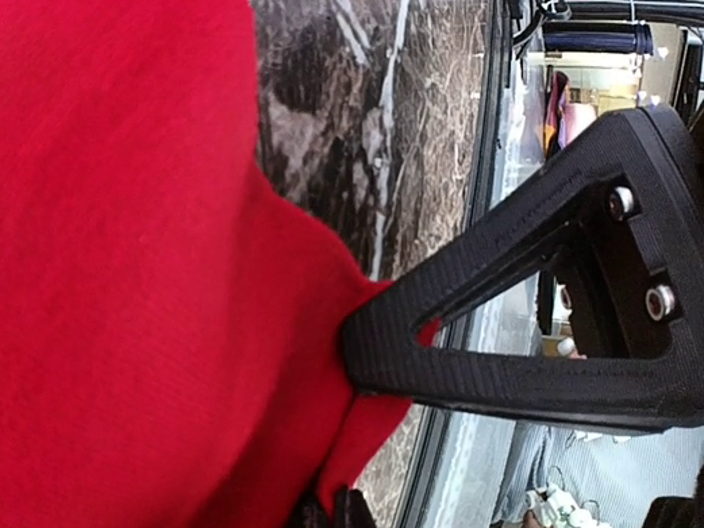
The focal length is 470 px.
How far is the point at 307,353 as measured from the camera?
0.085 metres

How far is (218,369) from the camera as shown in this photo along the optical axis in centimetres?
6.2

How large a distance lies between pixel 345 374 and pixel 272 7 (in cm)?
7.2

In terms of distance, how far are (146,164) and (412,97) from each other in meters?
0.105

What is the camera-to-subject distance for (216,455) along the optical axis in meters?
0.064

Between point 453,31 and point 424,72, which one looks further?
point 453,31

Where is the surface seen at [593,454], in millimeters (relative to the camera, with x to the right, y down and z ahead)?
(490, 378, 794)

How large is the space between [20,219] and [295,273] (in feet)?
0.163

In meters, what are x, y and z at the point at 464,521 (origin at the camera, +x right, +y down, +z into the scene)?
(0.089, 0.197, 0.312)

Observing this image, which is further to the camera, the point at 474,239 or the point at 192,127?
the point at 474,239

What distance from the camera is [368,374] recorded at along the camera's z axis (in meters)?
0.089

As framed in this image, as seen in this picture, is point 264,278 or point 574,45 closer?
point 264,278

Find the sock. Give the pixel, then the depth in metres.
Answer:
(76, 277), 0.039 metres

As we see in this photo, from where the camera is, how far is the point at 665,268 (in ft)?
0.244

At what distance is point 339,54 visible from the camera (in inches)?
3.63

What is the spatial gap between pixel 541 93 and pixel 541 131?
55 millimetres

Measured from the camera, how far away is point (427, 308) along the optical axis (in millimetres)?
88

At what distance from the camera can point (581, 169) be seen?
0.276 ft
